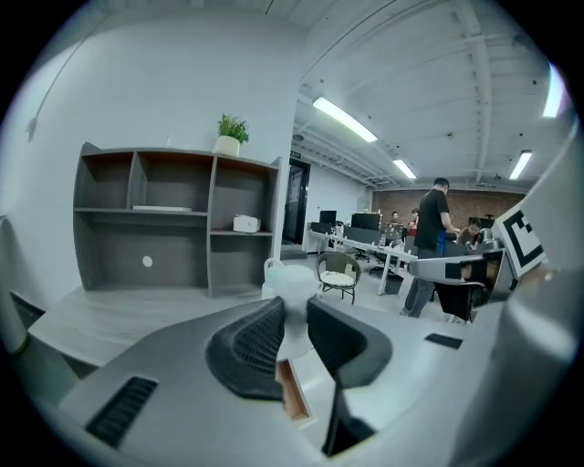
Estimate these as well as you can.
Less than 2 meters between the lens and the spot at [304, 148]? No
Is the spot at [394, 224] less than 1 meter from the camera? No
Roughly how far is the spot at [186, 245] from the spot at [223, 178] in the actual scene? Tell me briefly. Straight line: 0.328 meters.
